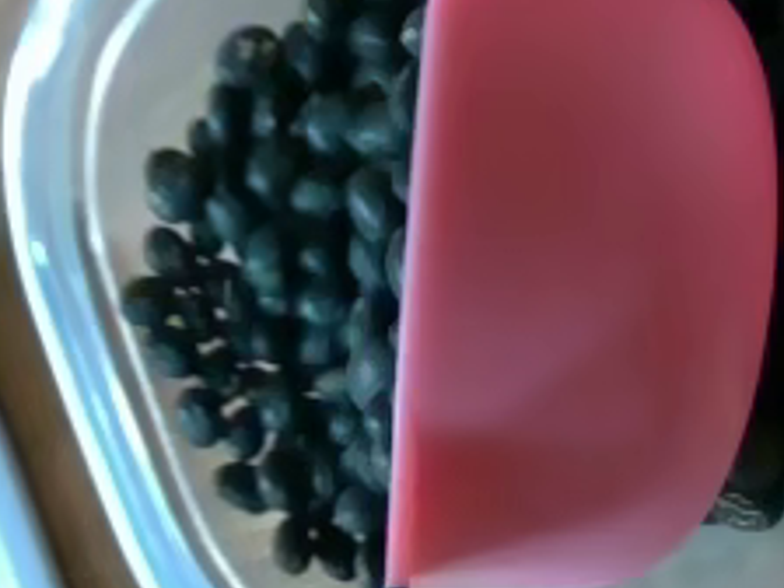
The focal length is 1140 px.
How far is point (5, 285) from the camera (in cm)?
34.6
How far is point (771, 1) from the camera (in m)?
0.131
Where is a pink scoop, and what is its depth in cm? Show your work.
Location: (596, 145)
Edge pixels: (406, 252), (772, 278)
Size in the image = √((772 − 406)² + (278 − 252)²) = 367 px
Actual size ≈ 3.5 cm
Depth = focal length × actual size ÷ size in the image = 1140 × 3.5 ÷ 367 = 10.9 cm
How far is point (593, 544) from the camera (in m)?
0.110
